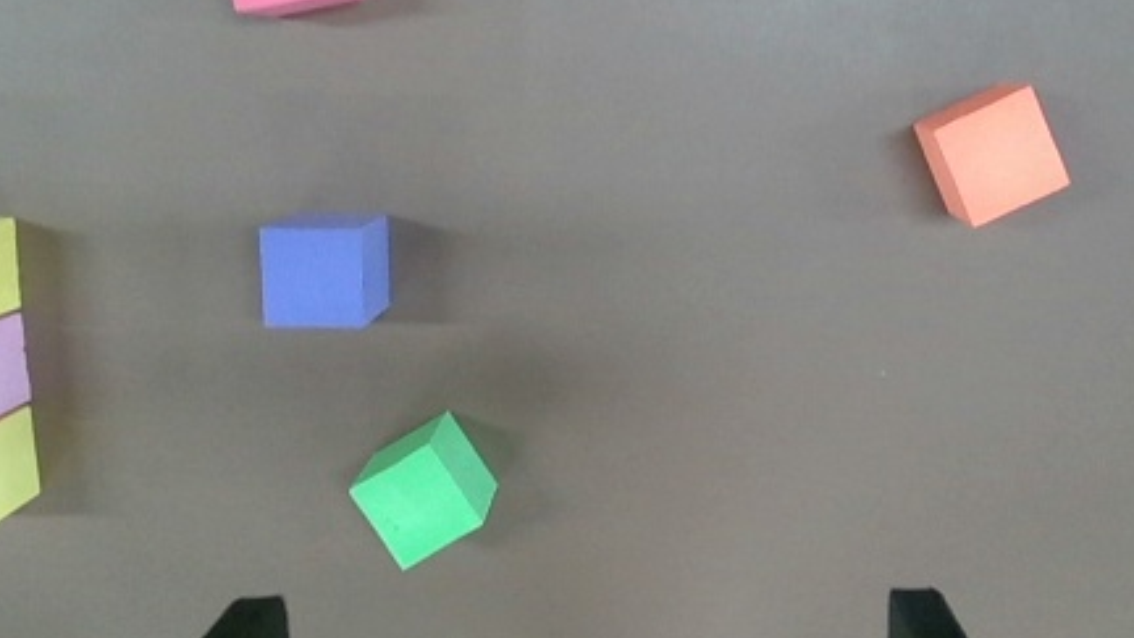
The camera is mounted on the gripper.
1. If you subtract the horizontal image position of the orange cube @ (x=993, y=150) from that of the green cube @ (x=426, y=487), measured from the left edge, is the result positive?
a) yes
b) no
b
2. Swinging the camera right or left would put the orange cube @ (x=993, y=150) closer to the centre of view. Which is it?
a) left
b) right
b
